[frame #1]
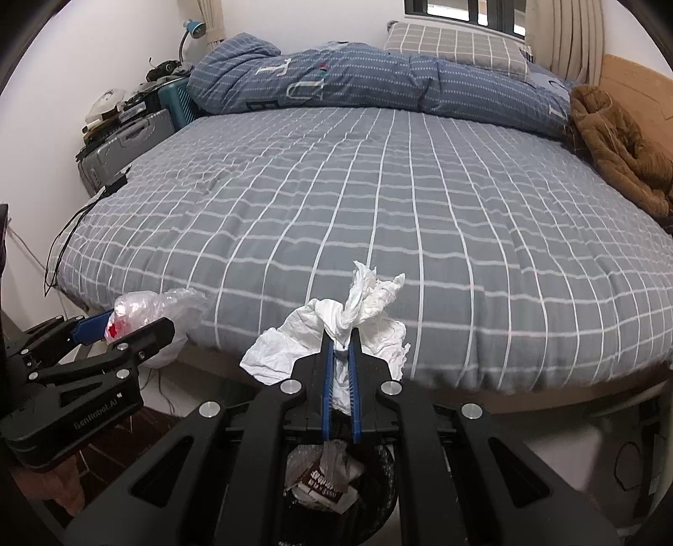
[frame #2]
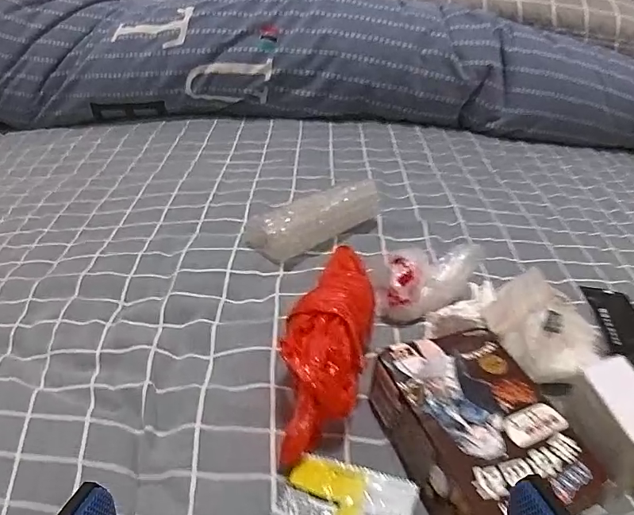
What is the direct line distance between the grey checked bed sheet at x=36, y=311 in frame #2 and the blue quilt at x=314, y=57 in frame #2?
Approximately 585 millimeters.
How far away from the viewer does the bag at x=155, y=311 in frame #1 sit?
Approximately 141 millimeters.
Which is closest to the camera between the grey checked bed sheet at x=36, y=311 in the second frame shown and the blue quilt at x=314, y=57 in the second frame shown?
The grey checked bed sheet.
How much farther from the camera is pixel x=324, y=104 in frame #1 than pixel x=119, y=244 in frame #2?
297 millimeters.
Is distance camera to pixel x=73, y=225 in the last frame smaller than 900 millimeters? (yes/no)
Yes.
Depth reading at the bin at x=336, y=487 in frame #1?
Approximately 403 millimeters.
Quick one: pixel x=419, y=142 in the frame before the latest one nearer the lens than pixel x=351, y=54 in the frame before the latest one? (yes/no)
Yes.
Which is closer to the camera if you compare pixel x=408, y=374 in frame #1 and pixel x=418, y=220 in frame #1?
Pixel x=408, y=374 in frame #1.
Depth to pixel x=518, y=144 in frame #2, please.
Approximately 818 millimeters.
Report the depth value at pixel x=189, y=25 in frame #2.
Approximately 777 millimeters.
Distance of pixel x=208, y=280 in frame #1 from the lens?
Approximately 248 millimeters.
